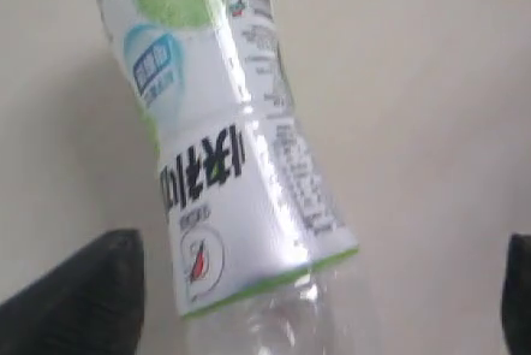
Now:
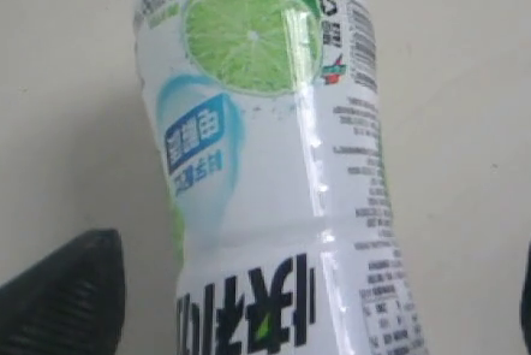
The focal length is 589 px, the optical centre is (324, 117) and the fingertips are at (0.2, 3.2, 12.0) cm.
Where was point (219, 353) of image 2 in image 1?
[190, 193]
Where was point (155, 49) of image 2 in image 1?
[116, 12]
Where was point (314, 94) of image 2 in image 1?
[226, 24]
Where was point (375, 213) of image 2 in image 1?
[278, 97]
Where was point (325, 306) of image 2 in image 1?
[250, 151]
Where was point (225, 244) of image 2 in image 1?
[183, 129]
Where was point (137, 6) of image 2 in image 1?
out of view
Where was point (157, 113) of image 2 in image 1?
[125, 56]
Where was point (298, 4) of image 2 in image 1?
out of view
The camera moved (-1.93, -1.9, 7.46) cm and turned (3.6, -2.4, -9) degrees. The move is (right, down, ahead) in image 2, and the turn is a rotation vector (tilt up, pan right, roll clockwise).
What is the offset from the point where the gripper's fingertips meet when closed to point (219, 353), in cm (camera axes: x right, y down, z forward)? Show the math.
Match in image 1: (190, 193)
Lens distortion: small
Corrected for the turn = (190, 193) rotated by (-3.6, 2.4, 9) degrees = (201, 210)
Parallax in y = 210 − 353 = -143 px
Pixels from centre = 210 − 117 = 93 px
Depth = (focal length × move down − pixels from centre × move ahead) ÷ parallax = (589 × (-1.9) − 93 × 7.46) ÷ (-143) = (-1119.1 − 693.78) ÷ (-143) = -1812.88 ÷ (-143) = 12.7 cm
Right of the camera = (x − centre x) × depth ÷ focal length = (219 − 324) × 12.7 ÷ 589 = -2.3 cm
Down from the camera = (y − centre y) × depth ÷ focal length = (353 − 117) × 12.7 ÷ 589 = 5.1 cm
Offset = (right, down, depth) − fingertips = (-2.3, 5.1, 12.7) − (0.2, 3.2, 12.0) = (-2.5, 1.9, 0.7) cm
Is that point where the fingertips would close? no
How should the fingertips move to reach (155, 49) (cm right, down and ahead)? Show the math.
Match in image 1: (116, 12)
Lens distortion: small
Corrected for the turn = (116, 12) rotated by (-3.6, 2.4, 9) degrees = (161, 22)
Parallax in y = 22 − 49 = -27 px
Pixels from centre = 22 − 117 = -95 px
Depth = (focal length × move down − pixels from centre × move ahead) ÷ parallax = (589 × (-1.9) − (-95) × 7.46) ÷ (-27) = (-1119.1 − (-708.7)) ÷ (-27) = -410.4 ÷ (-27) = 15.2 cm
Right of the camera = (x − centre x) × depth ÷ focal length = (155 − 324) × 15.2 ÷ 589 = -4.4 cm
Down from the camera = (y − centre y) × depth ÷ focal length = (49 − 117) × 15.2 ÷ 589 = -1.8 cm
Offset = (right, down, depth) − fingertips = (-4.4, -1.8, 15.2) − (0.2, 3.2, 12.0) = (-4.6, -5.0, 3.2) cm
Is that point where the fingertips would close? no
